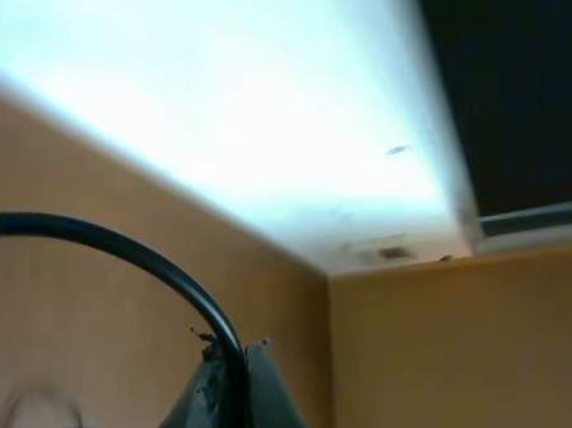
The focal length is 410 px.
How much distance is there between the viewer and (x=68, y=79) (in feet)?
1.383

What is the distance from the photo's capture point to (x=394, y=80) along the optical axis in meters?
0.448

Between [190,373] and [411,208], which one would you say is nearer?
[190,373]

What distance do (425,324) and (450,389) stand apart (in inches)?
5.88

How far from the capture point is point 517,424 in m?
0.848

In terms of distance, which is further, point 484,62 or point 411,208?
point 411,208

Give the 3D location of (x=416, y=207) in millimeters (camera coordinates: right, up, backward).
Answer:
(229, 11, -751)

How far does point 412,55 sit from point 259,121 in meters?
0.183

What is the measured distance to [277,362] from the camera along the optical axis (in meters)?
0.825

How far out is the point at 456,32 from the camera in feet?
1.459

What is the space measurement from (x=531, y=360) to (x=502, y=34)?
704mm

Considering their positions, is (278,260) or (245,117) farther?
(278,260)

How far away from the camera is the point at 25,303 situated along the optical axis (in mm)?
396

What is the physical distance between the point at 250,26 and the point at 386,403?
0.911m

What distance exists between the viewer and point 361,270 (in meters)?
1.118

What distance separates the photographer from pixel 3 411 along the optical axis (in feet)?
1.175

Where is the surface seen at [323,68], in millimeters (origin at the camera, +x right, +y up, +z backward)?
(37, 149, -425)

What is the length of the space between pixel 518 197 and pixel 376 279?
16.03 inches

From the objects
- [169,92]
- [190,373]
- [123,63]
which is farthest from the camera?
[190,373]

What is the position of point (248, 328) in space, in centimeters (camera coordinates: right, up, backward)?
(-7.2, -21.3, -75.6)

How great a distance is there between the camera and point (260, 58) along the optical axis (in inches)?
16.05

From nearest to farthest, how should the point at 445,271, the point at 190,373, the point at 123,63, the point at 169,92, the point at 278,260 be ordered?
the point at 123,63 < the point at 169,92 < the point at 190,373 < the point at 278,260 < the point at 445,271

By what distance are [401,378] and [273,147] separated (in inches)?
27.77
